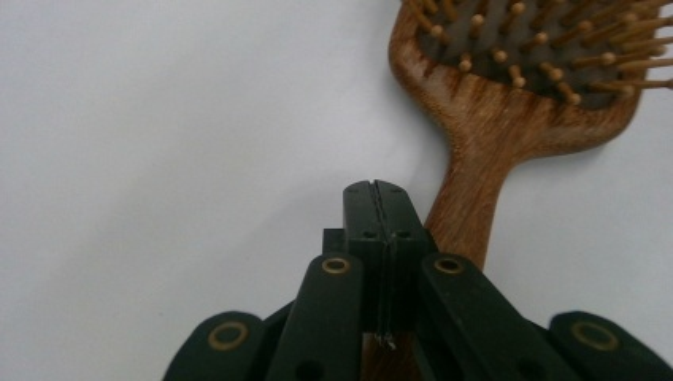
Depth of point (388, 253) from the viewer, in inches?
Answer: About 2.9in
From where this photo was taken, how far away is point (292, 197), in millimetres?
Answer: About 120mm
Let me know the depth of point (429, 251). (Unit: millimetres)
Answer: About 76mm
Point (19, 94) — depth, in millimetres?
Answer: About 138mm
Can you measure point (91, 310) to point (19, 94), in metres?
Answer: About 0.095m
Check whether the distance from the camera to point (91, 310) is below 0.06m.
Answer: No
